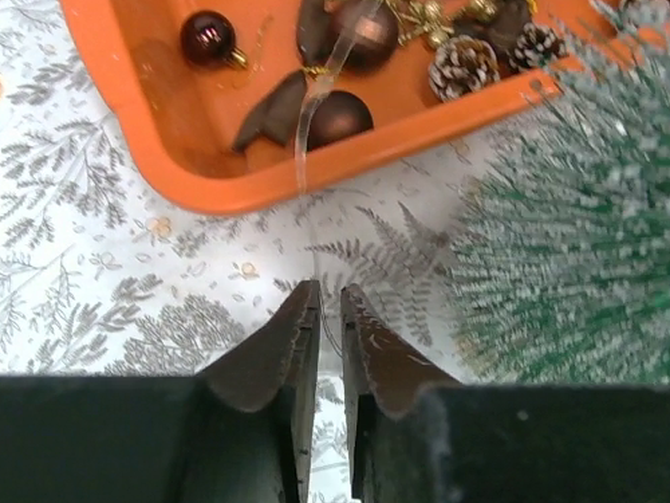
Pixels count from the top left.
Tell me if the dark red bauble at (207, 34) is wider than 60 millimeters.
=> No
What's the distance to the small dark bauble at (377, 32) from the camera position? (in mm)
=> 327
